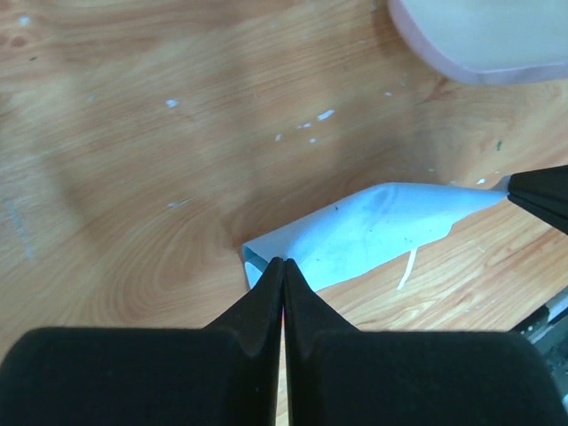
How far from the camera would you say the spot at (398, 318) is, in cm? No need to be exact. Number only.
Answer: 24
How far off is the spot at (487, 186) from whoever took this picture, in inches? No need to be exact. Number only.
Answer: 10
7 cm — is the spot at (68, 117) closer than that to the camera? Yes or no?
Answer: no
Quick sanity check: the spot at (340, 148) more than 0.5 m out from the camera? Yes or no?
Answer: no
